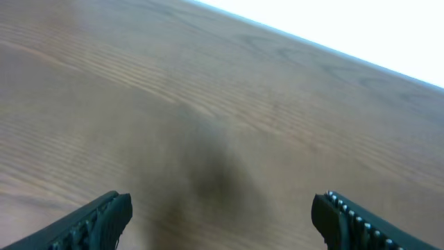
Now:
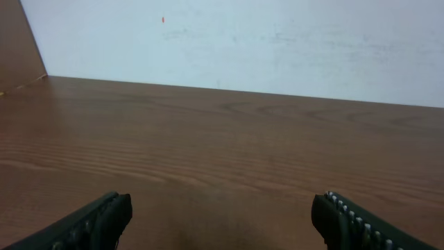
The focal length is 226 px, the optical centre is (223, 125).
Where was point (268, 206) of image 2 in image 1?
[261, 146]
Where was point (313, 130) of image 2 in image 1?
[323, 86]
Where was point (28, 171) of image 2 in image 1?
[53, 66]
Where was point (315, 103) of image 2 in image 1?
[335, 57]
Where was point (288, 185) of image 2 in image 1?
[283, 132]
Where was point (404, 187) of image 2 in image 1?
[380, 158]
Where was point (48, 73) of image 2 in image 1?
out of view
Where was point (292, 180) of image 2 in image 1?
[288, 128]
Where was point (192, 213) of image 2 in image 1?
[197, 137]
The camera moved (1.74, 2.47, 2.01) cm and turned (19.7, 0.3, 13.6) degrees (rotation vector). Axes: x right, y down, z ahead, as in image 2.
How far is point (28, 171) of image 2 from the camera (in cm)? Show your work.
Match in image 1: (53, 66)
Lens distortion: small
With the camera's turn undone = (53, 66) rotated by (-19.7, -0.3, -13.6) degrees = (51, 186)
Parallax in x = 51 − 28 = 23 px
Pixels from centre = 51 − 223 = -172 px
Depth = (focal length × move right − pixels from centre × move ahead) / parallax = (226 × 1.74 − (-172) × 2.01) / 23 = (393.24 − (-345.72)) / 23 = 738.96 / 23 = 32.1 cm
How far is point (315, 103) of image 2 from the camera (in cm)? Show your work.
Match in image 1: (335, 57)
Lens distortion: small
With the camera's turn undone = (335, 57) rotated by (-19.7, -0.3, -13.6) degrees = (318, 113)
Parallax in y = 113 − 103 = 10 px
Pixels from centre = 113 − 125 = -12 px
Depth = (focal length × move down − pixels from centre × move ahead) / parallax = (226 × 2.47 − (-12) × 2.01) / 10 = (558.22 − (-24.12)) / 10 = 582.34 / 10 = 58.2 cm
